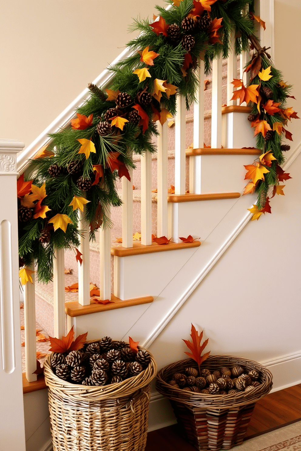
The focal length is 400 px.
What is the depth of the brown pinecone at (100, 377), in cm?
124.0
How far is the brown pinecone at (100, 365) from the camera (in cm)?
126.9
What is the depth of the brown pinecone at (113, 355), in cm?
133.6
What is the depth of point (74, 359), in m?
1.308
